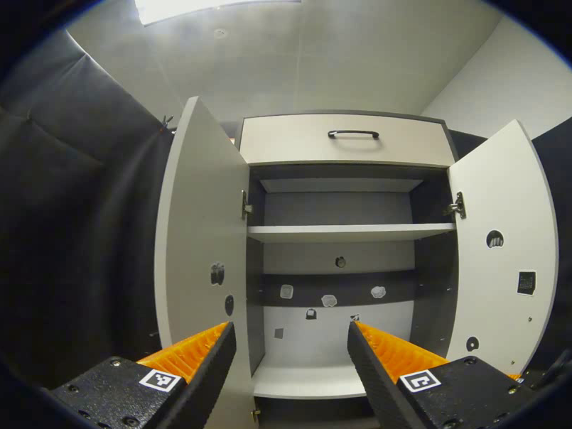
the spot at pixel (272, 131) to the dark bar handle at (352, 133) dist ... 209 millimetres
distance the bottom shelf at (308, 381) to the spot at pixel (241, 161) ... 637 millimetres
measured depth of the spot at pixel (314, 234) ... 495 millimetres
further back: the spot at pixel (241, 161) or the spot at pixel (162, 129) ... The spot at pixel (162, 129)
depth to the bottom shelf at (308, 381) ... 436 millimetres
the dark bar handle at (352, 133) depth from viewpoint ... 537 millimetres
